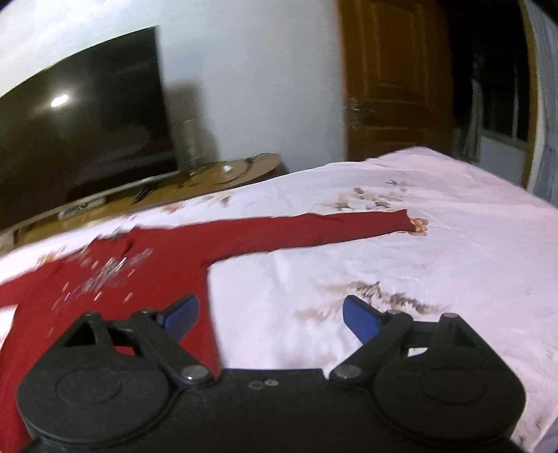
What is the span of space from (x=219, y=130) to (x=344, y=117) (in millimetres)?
720

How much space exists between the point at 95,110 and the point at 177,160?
1.506 ft

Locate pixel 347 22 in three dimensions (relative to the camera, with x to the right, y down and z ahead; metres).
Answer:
(0.404, -1.184, 1.031)

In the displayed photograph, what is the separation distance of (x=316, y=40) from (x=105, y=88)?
113.7 cm

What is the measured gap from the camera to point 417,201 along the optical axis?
1.887ft

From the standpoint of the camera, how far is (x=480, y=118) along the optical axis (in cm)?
217.5

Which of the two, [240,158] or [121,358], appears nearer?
[121,358]

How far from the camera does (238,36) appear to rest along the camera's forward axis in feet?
3.48

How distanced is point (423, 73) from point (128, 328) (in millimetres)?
1926

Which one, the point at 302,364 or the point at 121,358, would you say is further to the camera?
the point at 302,364

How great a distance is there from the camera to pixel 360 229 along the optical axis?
493mm

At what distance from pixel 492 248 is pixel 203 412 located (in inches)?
21.87

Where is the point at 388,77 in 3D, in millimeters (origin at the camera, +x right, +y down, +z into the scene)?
(686, -959, 1237)

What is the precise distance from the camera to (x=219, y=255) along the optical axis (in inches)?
17.88

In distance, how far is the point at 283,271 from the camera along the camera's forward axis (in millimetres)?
411

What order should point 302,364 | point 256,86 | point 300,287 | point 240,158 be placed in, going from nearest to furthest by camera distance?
point 302,364
point 300,287
point 256,86
point 240,158

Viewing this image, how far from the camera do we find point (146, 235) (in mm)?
541

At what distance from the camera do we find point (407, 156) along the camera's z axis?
845 mm

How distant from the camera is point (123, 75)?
0.79 m

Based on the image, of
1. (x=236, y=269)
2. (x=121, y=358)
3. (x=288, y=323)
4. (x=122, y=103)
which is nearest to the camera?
(x=121, y=358)

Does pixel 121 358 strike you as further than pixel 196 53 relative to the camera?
No

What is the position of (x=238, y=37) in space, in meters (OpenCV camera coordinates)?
(-0.188, -1.051, 1.062)

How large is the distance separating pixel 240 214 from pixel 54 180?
1.01 m
